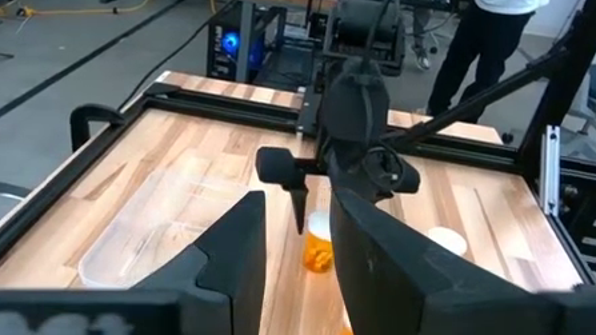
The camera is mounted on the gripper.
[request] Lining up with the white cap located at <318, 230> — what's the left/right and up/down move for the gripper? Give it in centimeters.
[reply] 5.7 to the right; 24.0 down
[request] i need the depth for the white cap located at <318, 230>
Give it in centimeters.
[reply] 53.7
